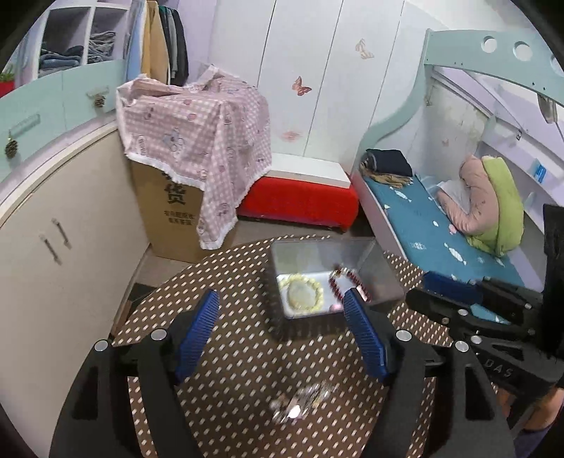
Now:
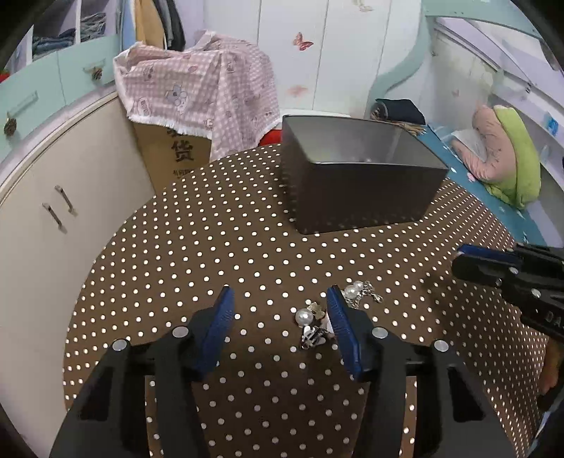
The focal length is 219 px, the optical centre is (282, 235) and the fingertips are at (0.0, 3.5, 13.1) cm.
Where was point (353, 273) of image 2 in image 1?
[312, 374]
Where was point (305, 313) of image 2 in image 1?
[275, 403]
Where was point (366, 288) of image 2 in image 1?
[320, 387]
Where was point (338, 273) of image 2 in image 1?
[302, 373]
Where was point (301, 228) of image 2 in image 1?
[277, 338]
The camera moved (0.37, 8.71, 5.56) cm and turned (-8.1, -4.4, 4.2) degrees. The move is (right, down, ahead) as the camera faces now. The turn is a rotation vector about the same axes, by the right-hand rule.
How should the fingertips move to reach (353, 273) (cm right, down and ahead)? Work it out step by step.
Same point in image 1: (312, 374)
Lens distortion: too large to triangulate
Estimated depth ≈ 15.9 cm
Right of the camera ≈ 5.4 cm
Down from the camera ≈ 2.9 cm
Offset = (right, down, depth) − fingertips = (5.4, 2.9, 15.9) − (0.0, 3.5, 13.1) = (5.4, -0.6, 2.8) cm
Between the fingers? no
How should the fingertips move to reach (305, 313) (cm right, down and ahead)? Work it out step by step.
Same point in image 1: (275, 403)
Lens distortion: too large to triangulate
Estimated depth ≈ 12.9 cm
Right of the camera ≈ 1.4 cm
Down from the camera ≈ 4.8 cm
Offset = (right, down, depth) − fingertips = (1.4, 4.8, 12.9) − (0.0, 3.5, 13.1) = (1.4, 1.3, -0.2) cm
Between the fingers? maybe
